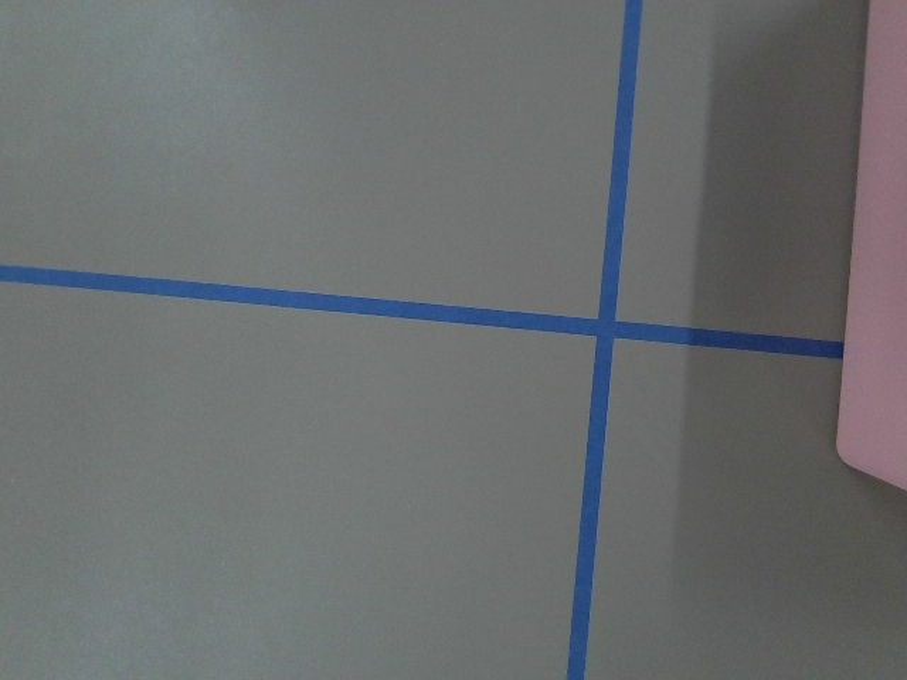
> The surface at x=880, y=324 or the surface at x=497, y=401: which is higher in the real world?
The surface at x=880, y=324
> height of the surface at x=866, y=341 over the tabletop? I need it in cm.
About 3 centimeters
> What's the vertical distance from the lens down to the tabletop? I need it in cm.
About 39 centimeters
